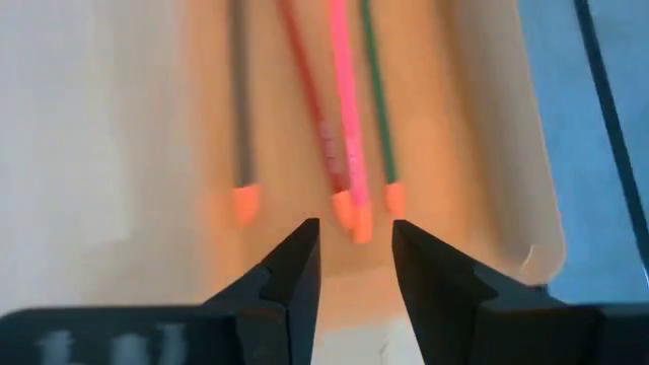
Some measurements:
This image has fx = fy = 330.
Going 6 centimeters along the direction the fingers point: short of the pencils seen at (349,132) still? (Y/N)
Y

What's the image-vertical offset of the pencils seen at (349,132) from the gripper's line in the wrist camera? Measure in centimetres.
0.7 centimeters up

